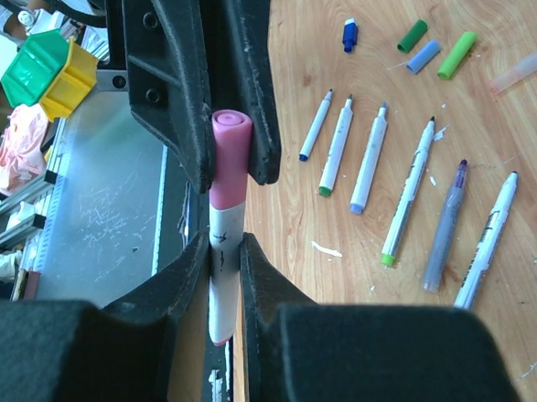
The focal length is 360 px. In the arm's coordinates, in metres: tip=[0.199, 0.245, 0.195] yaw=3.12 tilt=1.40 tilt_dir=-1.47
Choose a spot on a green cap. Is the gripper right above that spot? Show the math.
Green cap: pixel (467, 39)
Where the gripper would land: (372, 308)
Offset right in the picture ≈ 0.124 m
Offset up in the picture ≈ 0.208 m
Picture right, in the arm's axes = (cos(yaw), sin(yaw)) = (cos(3.12), sin(3.12)) = (-1.000, 0.022)
Picture up, in the arm's axes = (-sin(yaw), cos(yaw)) = (-0.022, -1.000)
Move = offset right × picture right + offset up × picture up = 0.124 × (-1.000, 0.022) + 0.208 × (-0.022, -1.000) = (-0.129, -0.205) m
New position = tip + move = (0.199, 0.245) + (-0.129, -0.205) = (0.070, 0.040) m
Length of the move = √((-0.129)² + (-0.205)²) = 0.242 m
Lined up (within 0.02 m)? 0.242 ≥ 0.02, so no
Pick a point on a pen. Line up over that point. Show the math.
Pen: pixel (448, 219)
Where the gripper would land: (372, 308)
Offset right in the picture ≈ 0.070 m
Offset up in the picture ≈ 0.054 m
Picture right, in the arm's axes = (cos(yaw), sin(yaw)) = (cos(3.12), sin(3.12)) = (-1.000, 0.022)
Picture up, in the arm's axes = (-sin(yaw), cos(yaw)) = (-0.022, -1.000)
Move = offset right × picture right + offset up × picture up = 0.070 × (-1.000, 0.022) + 0.054 × (-0.022, -1.000) = (-0.071, -0.052) m
New position = tip + move = (0.199, 0.245) + (-0.071, -0.052) = (0.128, 0.193) m
Length of the move = √((-0.071)² + (-0.052)²) = 0.088 m
Lined up already (within 0.02 m)? 0.088 ≥ 0.02, so no
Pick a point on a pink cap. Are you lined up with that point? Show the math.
Pink cap: pixel (232, 126)
Where the gripper would land: (372, 308)
Offset right in the picture ≈ 0.039 m (as if seen from straight overhead; perspective puts the point's pixel left of the landing spot)
Offset up in the picture ≈ 0.011 m
Picture right, in the arm's axes = (cos(yaw), sin(yaw)) = (cos(3.12), sin(3.12)) = (-1.000, 0.022)
Picture up, in the arm's axes = (-sin(yaw), cos(yaw)) = (-0.022, -1.000)
Move = offset right × picture right + offset up × picture up = 0.039 × (-1.000, 0.022) + 0.011 × (-0.022, -1.000) = (-0.039, -0.010) m
New position = tip + move = (0.199, 0.245) + (-0.039, -0.010) = (0.160, 0.235) m
Length of the move = √((-0.039)² + (-0.010)²) = 0.040 m
Lined up (within 0.02 m)? 0.040 ≥ 0.02, so no
